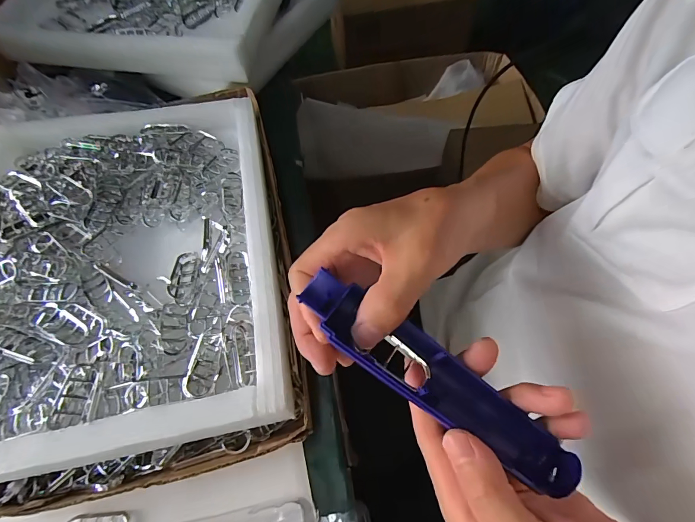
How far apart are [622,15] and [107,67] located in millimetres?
2665

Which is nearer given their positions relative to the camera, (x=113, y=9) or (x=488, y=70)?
(x=113, y=9)

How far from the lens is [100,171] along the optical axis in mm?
370

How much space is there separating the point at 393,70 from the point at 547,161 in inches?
33.07

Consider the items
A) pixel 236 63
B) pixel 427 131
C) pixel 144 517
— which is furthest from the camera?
pixel 427 131

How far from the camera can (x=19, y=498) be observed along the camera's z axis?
275mm

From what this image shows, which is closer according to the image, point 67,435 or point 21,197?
point 67,435

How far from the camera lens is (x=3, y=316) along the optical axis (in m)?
0.303

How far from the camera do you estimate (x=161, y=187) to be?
370mm

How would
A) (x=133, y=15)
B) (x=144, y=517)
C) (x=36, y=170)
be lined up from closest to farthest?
(x=144, y=517) → (x=36, y=170) → (x=133, y=15)

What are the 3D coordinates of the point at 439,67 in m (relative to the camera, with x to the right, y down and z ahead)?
(0.269, -0.567, 1.078)

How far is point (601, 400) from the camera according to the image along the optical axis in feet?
0.848

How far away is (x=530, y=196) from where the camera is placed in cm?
34.6

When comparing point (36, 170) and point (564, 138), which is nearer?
point (564, 138)

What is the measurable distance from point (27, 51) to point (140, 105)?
16.3cm

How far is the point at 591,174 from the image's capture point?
30.6cm

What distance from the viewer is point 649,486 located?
233 mm

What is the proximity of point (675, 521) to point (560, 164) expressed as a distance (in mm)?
275

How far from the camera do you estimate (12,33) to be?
18.33 inches

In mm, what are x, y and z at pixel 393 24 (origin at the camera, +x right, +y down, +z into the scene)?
(175, -902, 1404)

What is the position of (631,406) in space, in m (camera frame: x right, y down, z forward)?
(0.188, 0.097, 0.244)

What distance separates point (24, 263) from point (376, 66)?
0.982 metres

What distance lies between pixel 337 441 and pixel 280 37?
21.14 inches
